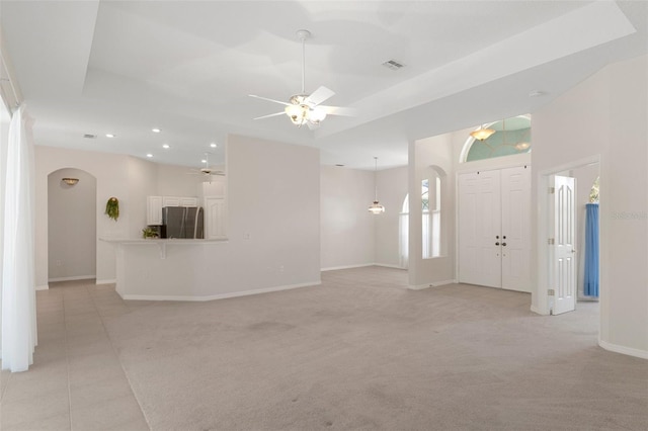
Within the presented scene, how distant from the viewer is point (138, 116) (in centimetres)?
569

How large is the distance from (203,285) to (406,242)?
245 inches

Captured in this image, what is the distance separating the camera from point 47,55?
344 centimetres

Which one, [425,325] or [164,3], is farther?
[425,325]

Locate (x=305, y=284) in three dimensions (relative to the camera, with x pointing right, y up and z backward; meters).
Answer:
(-0.41, -1.53, -7.73)

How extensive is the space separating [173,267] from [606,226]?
6489 mm

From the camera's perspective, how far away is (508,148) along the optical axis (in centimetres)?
721

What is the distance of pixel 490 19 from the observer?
3.58m

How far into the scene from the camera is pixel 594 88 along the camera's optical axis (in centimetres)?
404

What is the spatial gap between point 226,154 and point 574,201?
6080mm

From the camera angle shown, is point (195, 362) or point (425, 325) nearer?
point (195, 362)

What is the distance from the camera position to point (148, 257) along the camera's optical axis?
646 cm

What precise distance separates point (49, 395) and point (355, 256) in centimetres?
892

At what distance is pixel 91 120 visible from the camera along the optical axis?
5871mm

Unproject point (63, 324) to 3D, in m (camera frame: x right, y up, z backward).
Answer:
(-3.68, -1.54, -4.95)

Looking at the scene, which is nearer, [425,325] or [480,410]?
[480,410]

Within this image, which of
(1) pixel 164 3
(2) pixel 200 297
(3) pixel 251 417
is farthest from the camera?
(2) pixel 200 297

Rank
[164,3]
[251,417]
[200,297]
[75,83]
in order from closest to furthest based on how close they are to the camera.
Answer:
1. [251,417]
2. [164,3]
3. [75,83]
4. [200,297]

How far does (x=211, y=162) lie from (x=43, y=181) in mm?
3665

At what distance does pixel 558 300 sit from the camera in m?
5.28

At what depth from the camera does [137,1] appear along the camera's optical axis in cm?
316

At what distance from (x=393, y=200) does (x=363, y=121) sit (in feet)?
17.7

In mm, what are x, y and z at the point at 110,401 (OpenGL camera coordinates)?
(-1691, -1474, -2779)
